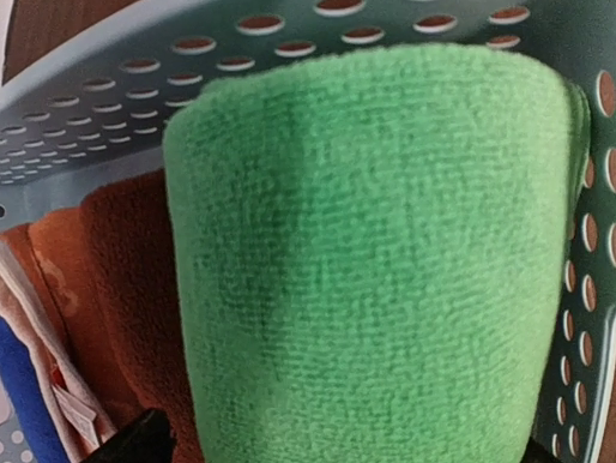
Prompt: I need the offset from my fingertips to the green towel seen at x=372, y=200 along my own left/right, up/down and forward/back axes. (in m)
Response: Right 0.006 meters, up 0.069 meters, back 0.016 meters.

